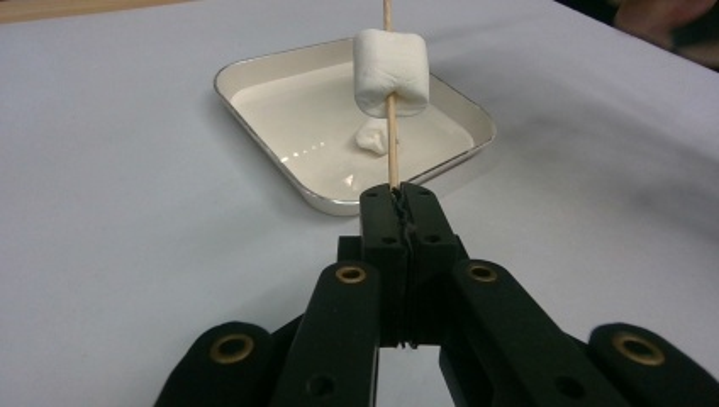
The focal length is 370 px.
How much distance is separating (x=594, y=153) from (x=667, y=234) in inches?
3.03

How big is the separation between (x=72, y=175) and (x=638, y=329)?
0.244 meters

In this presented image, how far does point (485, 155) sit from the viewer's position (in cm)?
25.7

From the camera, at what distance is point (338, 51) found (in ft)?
0.987

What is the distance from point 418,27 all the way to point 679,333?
1.106 feet

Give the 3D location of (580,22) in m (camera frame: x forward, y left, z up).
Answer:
(0.467, -0.283, 0.232)

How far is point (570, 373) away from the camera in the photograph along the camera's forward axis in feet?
0.162

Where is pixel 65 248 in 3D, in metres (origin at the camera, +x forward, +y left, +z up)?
(0.168, 0.135, -0.020)

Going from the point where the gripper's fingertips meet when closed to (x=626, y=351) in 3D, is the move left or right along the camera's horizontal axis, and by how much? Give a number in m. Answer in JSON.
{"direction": "right", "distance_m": 0.031}

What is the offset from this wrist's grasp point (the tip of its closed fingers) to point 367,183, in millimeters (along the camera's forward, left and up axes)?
(105, 5, 19)

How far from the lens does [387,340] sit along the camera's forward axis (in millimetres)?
81

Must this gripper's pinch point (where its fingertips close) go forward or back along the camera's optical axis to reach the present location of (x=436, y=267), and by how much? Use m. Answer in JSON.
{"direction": "back", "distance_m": 0.036}

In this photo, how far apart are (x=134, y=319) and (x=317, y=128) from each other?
0.152 meters

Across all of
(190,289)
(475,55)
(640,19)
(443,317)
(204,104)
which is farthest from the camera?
(475,55)

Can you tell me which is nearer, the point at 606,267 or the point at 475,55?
the point at 606,267

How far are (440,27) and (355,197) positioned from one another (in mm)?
276

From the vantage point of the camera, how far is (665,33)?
194mm

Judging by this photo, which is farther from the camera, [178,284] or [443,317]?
[178,284]

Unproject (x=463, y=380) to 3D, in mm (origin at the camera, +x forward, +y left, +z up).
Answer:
(70, -20, -34)

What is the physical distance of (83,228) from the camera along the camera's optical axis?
0.176m

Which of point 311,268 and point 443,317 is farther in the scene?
point 311,268

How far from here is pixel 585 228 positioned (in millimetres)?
224

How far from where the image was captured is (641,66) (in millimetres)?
403

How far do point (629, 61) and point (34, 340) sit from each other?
54.6 cm

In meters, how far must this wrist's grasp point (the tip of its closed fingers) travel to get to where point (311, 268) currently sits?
0.077

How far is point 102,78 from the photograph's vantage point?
0.254 m

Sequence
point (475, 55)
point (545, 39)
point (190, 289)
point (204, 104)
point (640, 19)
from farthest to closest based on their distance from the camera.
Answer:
point (545, 39) > point (475, 55) > point (204, 104) > point (640, 19) > point (190, 289)
